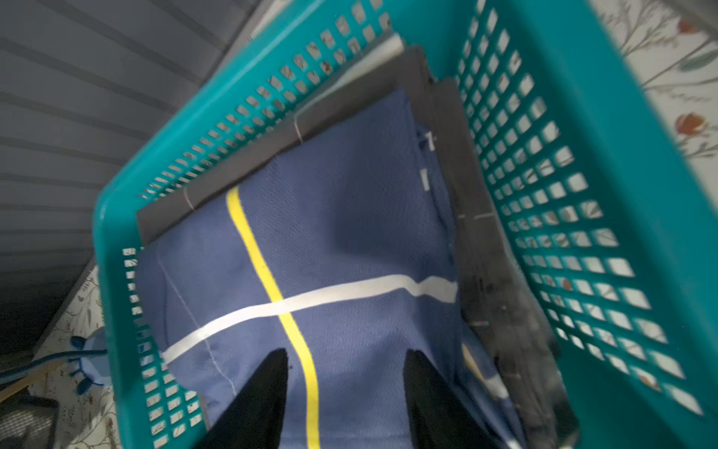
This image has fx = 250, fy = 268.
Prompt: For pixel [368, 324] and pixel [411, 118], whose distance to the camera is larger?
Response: pixel [368, 324]

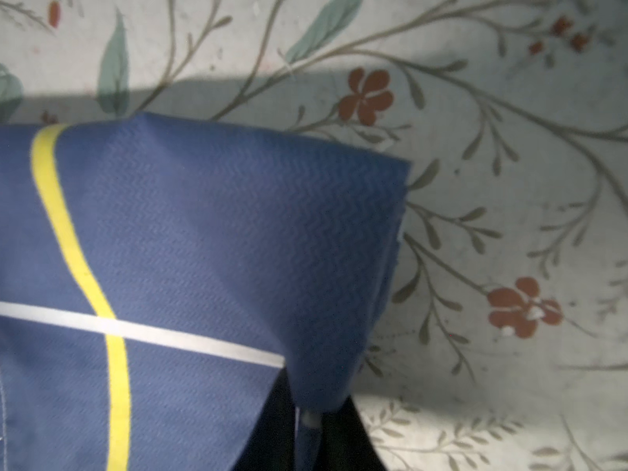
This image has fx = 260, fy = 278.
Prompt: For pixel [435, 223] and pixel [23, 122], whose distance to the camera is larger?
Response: pixel [23, 122]

